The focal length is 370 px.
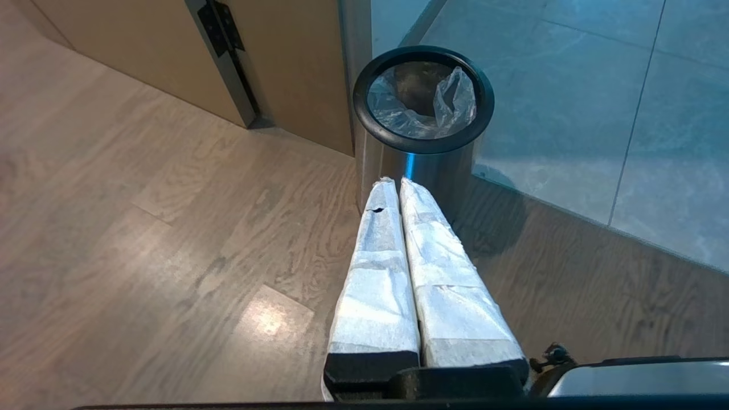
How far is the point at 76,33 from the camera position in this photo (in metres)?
1.02

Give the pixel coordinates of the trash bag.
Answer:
(438, 105)

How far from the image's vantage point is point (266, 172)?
88.1 cm

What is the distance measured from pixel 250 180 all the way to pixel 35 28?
1020 mm

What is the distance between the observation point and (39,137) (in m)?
0.97

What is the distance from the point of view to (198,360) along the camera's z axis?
69.2cm

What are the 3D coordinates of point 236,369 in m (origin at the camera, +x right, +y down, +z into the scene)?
(-0.236, 0.295, 0.681)

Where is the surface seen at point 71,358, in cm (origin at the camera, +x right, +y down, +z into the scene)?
(-56.0, 28.4, 70.4)

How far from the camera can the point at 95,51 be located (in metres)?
1.06

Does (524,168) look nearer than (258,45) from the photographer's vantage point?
No

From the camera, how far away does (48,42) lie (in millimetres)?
1182

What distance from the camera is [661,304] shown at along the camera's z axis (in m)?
0.71

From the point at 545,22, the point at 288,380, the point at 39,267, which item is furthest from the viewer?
the point at 545,22

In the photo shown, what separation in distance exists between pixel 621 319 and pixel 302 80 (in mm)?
774

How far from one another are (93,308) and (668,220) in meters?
1.21

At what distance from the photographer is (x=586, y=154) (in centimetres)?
87.1

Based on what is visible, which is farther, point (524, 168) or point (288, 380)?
point (524, 168)

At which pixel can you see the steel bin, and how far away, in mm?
(421,148), 506 mm

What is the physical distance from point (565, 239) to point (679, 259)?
224 mm
